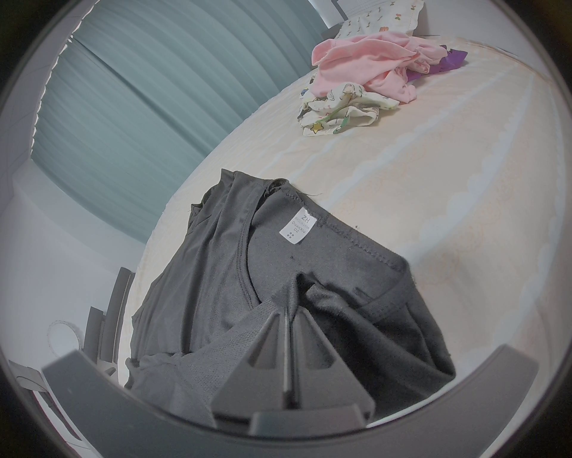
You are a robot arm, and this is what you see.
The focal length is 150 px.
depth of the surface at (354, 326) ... 7.3 cm.
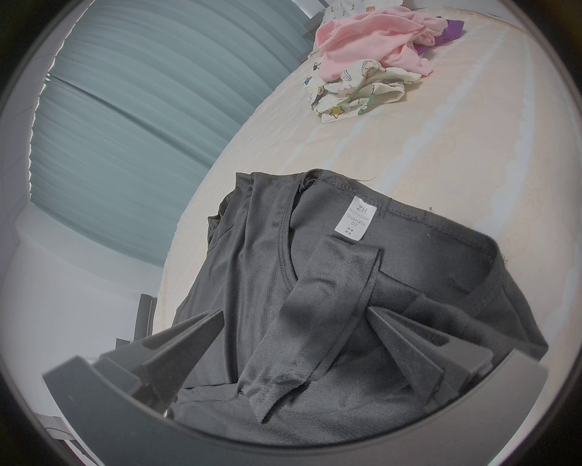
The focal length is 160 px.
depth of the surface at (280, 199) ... 17.0 cm.
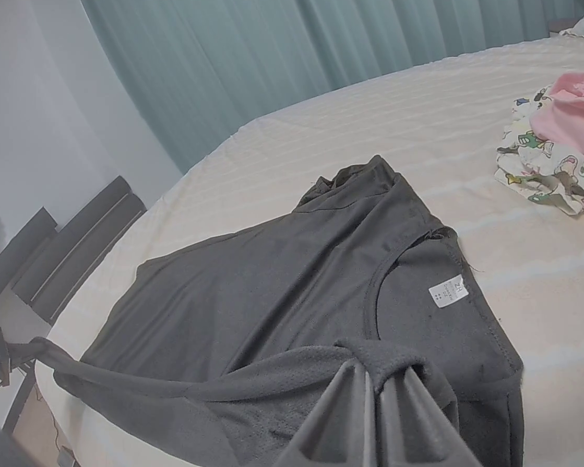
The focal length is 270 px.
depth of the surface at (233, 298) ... 35.1 cm.
